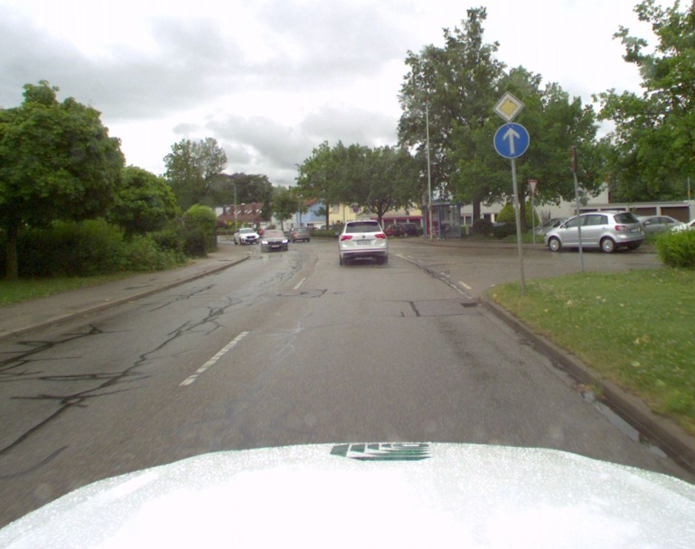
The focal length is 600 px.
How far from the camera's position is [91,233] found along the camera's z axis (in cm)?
1939

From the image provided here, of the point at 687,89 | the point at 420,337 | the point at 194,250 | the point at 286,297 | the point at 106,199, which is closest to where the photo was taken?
the point at 420,337

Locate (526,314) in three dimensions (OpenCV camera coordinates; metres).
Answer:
(2.48, 0.53, 8.27)

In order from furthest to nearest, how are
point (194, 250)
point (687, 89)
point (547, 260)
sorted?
point (194, 250) > point (687, 89) > point (547, 260)

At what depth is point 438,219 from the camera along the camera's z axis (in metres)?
39.6

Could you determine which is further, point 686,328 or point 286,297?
point 286,297

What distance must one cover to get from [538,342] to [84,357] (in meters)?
5.41

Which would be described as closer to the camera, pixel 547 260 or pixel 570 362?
pixel 570 362

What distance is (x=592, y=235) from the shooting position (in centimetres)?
2317

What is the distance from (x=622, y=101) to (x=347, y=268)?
1480 centimetres

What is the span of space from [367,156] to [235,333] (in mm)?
53030

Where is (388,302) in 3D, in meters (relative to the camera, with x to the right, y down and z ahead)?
(0.79, 0.49, 11.35)

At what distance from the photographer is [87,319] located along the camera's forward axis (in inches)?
439

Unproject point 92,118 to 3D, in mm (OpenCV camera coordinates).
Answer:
(-6899, -4228, 16303)

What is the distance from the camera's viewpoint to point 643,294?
904 cm

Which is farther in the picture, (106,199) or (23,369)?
(106,199)

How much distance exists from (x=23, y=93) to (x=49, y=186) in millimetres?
2973

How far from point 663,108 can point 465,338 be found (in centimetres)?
2216

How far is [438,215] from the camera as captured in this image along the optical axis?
143ft

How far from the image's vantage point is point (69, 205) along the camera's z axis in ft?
55.6

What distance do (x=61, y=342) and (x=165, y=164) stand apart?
6501 centimetres

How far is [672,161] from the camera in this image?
889 inches

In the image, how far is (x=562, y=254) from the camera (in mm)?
22956
